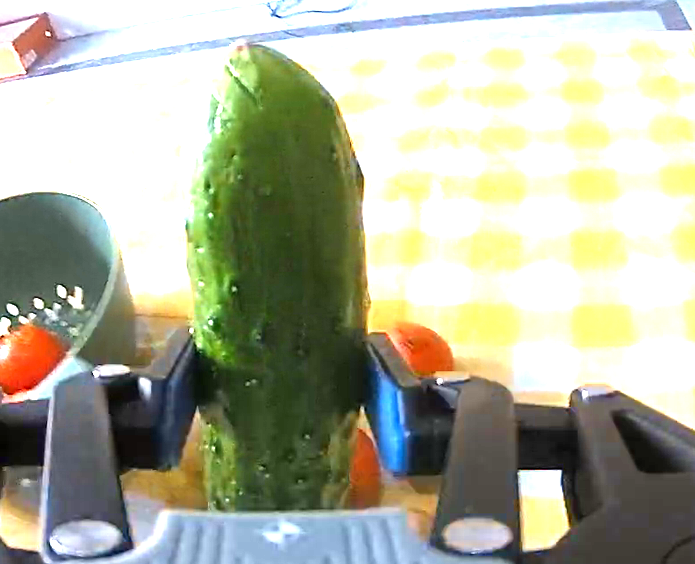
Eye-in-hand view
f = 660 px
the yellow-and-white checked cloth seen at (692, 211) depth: 14.7 inches
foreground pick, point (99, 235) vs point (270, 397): point (270, 397)
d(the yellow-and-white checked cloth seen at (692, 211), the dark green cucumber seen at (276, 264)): 13.6 inches
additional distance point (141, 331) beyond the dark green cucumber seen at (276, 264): 11.4 inches
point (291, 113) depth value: 4.3 inches
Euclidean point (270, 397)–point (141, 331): 12.0 inches
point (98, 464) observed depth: 2.9 inches
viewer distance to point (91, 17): 73.9 inches
